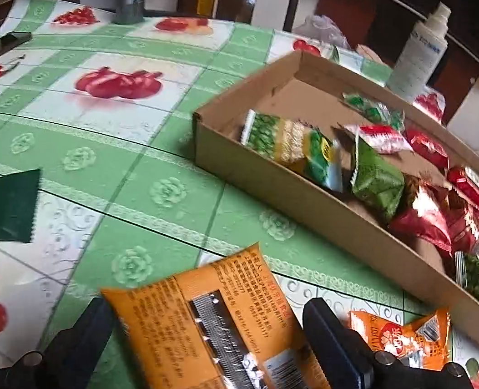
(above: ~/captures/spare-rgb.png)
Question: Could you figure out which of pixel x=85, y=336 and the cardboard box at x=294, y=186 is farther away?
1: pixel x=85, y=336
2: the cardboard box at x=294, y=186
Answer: 2

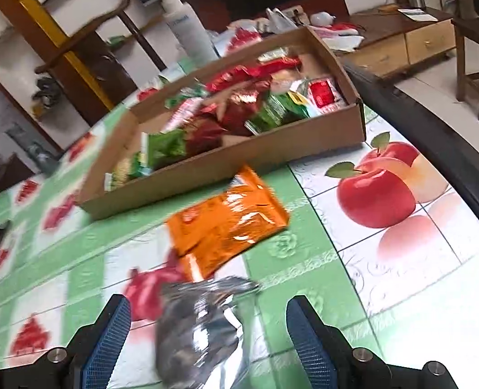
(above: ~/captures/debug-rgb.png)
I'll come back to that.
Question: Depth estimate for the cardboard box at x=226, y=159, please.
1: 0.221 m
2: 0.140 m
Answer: 1

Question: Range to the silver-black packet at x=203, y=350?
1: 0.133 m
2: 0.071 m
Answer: 1

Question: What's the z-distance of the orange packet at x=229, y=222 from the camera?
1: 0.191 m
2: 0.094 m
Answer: 1

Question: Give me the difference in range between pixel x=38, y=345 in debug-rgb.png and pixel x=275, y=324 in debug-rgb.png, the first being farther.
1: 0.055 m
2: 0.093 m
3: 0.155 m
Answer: 1

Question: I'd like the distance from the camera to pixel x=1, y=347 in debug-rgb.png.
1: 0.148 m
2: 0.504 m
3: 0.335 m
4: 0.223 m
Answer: 4

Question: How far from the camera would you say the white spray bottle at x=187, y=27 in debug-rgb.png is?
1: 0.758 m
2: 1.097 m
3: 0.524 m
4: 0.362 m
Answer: 4

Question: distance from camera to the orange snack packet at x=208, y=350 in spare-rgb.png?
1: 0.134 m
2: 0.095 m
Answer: 2

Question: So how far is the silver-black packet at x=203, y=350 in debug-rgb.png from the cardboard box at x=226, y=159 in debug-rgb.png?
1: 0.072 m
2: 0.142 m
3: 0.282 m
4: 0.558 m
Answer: 2

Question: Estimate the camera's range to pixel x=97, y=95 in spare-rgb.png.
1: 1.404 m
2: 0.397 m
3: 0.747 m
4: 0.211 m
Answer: 4

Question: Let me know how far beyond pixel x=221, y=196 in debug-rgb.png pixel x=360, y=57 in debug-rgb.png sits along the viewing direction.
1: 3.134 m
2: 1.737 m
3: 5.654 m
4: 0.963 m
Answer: 4

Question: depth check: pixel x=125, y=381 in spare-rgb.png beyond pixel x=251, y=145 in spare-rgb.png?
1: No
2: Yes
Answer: 1

